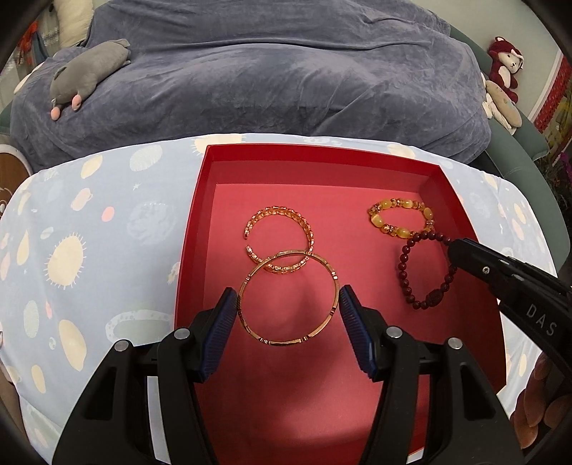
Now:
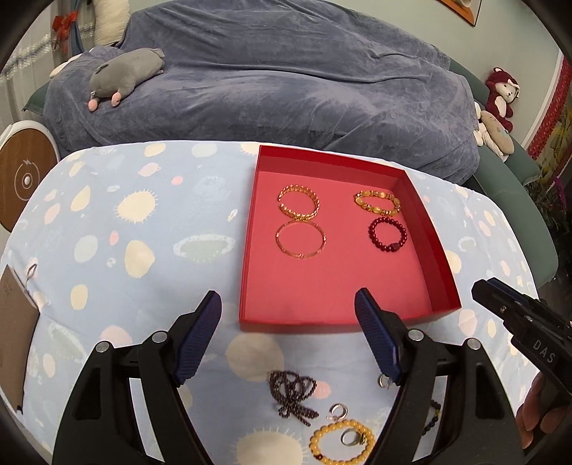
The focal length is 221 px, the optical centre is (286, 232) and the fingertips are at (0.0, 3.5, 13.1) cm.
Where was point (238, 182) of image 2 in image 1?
[183, 208]
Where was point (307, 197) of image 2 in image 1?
[296, 224]
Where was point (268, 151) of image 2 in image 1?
[224, 152]
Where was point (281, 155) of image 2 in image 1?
[247, 153]
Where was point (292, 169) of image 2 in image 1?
[270, 176]
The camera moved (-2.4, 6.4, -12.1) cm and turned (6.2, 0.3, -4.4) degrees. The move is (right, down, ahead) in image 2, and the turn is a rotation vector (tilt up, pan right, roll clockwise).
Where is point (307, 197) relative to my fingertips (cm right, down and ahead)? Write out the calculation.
Same point in image 1: (296, 224)
Lens distortion: small
Without the rotation = (296, 224) rotated by (-6.2, -0.3, 4.4) degrees = (295, 249)
Shift in y = 249 - 197 = 52 px
Pixels from centre = 249 - 232 = 17 px
Depth = (focal length * move down - pixels from centre * move ahead) / shift = (221 * 6.4 - 17 * (-12.1)) / 52 = (1414.4 - (-205.7)) / 52 = 1620.1 / 52 = 31.2 cm
Right of the camera = (x - centre x) * depth / focal length = (307 - 286) * 31.2 / 221 = 3.0 cm
Down from the camera = (y - centre y) * depth / focal length = (197 - 232) * 31.2 / 221 = -4.9 cm
From the fingertips = (right, down, depth) - fingertips = (3.0, -4.9, 31.2) - (0.0, 3.5, 13.1) = (3.0, -8.4, 18.1) cm
If I closed now, would that point be between the fingertips? no
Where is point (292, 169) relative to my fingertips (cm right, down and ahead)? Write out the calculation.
Same point in image 1: (270, 176)
Lens distortion: small
Without the rotation = (270, 176) rotated by (-6.2, -0.3, 4.4) degrees = (273, 200)
Shift in y = 200 - 169 = 31 px
Pixels from centre = 200 - 232 = -32 px
Depth = (focal length * move down - pixels from centre * move ahead) / shift = (221 * 6.4 - (-32) * (-12.1)) / 31 = (1414.4 - 387.2) / 31 = 1027.2 / 31 = 33.1 cm
Right of the camera ≈ 1.0 cm
Down from the camera ≈ -9.7 cm
From the fingertips = (right, down, depth) - fingertips = (1.0, -9.7, 33.1) - (0.0, 3.5, 13.1) = (1.0, -13.2, 20.0) cm
If I closed now, would that point be between the fingertips? no
